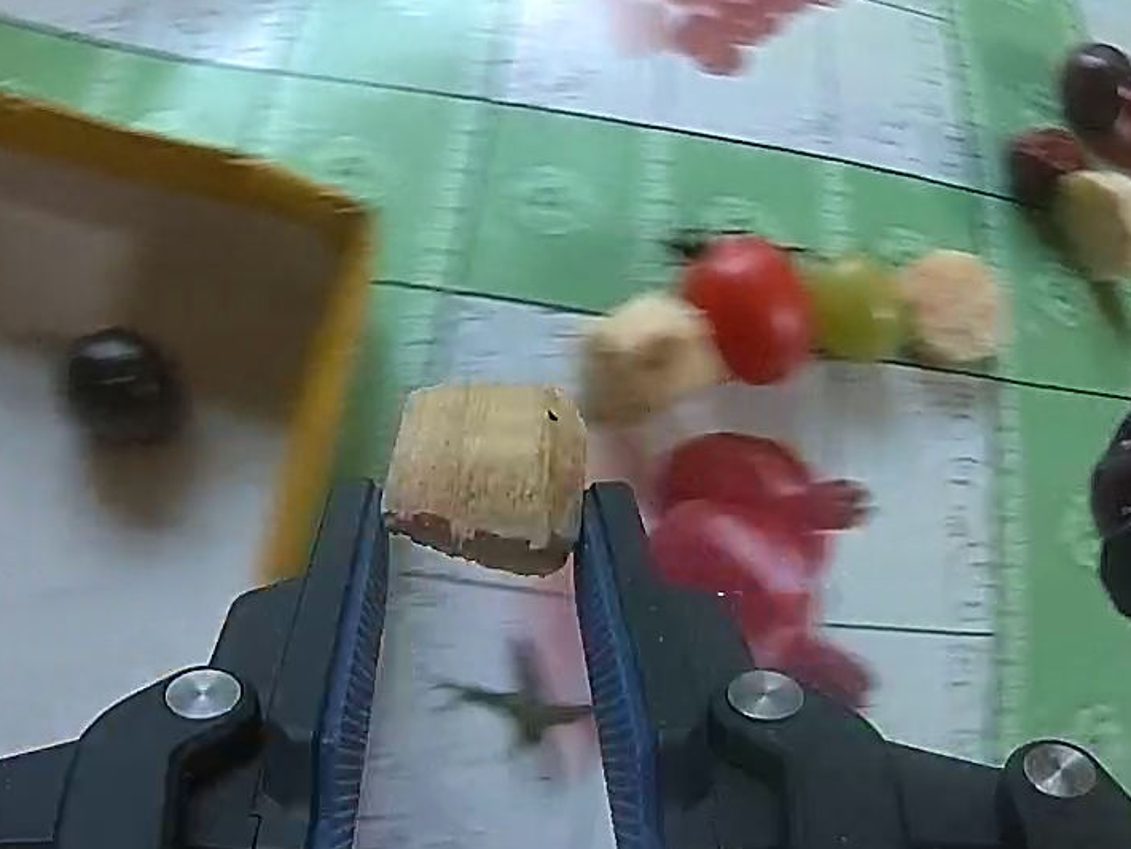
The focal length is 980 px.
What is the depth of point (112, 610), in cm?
19.0
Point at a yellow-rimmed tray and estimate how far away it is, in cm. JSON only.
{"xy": [336, 325], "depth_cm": 18.3}
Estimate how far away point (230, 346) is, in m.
0.22
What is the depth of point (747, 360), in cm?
21.3
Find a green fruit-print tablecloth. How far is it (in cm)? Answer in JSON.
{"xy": [488, 35], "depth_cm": 27.2}
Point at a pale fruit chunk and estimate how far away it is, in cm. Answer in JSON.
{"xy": [488, 492], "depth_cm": 11.3}
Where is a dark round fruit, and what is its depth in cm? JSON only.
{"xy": [125, 386], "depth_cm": 19.3}
